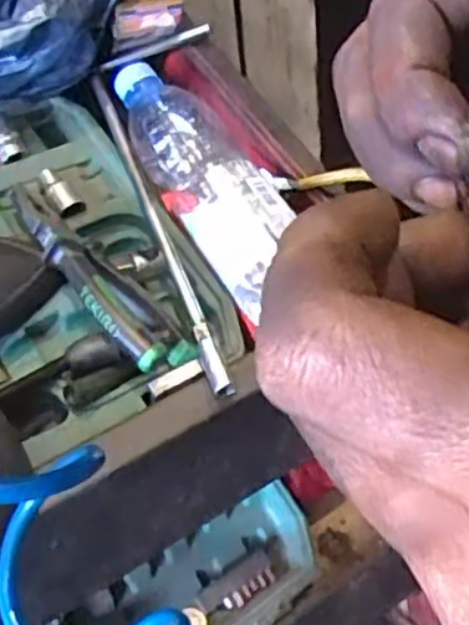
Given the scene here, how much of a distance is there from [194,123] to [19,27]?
5.20 inches

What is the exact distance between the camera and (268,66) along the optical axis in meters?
0.936

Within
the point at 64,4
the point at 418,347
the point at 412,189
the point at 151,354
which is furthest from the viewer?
the point at 64,4

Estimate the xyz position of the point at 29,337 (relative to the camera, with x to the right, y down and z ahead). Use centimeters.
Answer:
(-12.9, 1.6, 50.4)

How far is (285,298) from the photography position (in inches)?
4.10

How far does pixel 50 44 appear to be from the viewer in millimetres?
551

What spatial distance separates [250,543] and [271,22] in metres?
0.579

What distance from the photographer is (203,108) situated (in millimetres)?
582

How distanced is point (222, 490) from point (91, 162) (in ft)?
0.833

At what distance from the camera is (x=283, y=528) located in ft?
2.006

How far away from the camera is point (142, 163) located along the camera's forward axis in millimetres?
576

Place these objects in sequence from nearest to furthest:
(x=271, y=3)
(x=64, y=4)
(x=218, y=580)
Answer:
(x=64, y=4) < (x=218, y=580) < (x=271, y=3)

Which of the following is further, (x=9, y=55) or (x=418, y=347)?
(x=9, y=55)

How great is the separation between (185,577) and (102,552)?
16.1 cm

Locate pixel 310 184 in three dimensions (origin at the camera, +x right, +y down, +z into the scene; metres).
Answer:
(0.054, -0.091, 0.569)

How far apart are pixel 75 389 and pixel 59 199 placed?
0.148 m

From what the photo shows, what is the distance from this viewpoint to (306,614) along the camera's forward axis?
0.582m

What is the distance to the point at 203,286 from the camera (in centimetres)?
53.4

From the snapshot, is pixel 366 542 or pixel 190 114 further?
pixel 366 542

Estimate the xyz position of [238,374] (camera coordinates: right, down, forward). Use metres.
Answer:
(0.002, 0.038, 0.493)

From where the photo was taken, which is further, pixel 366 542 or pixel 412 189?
pixel 366 542

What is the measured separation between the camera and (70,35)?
55.2 centimetres

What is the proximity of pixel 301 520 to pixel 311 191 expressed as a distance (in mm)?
249
